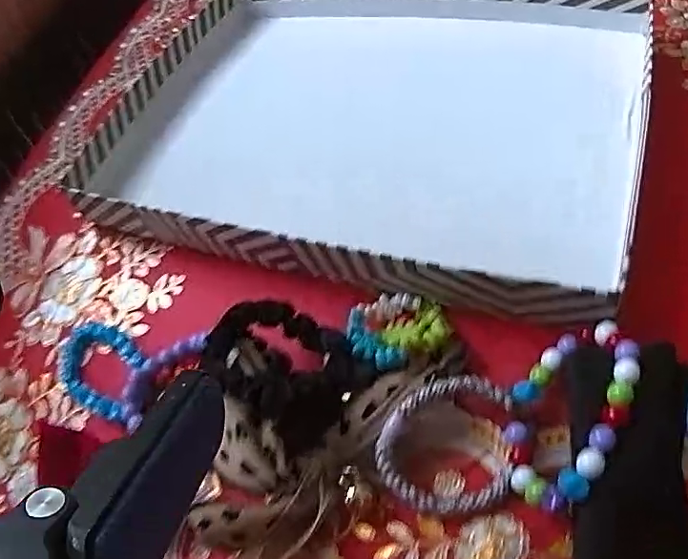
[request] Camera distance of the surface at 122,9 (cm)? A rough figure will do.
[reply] 67 centimetres.
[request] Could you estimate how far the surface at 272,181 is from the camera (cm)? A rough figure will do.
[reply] 34 centimetres.
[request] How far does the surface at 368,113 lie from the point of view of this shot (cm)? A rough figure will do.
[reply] 35 centimetres.
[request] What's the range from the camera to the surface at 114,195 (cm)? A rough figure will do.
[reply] 37 centimetres.
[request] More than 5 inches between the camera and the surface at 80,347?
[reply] Yes.
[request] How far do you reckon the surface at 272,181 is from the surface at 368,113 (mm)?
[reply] 73 millimetres.
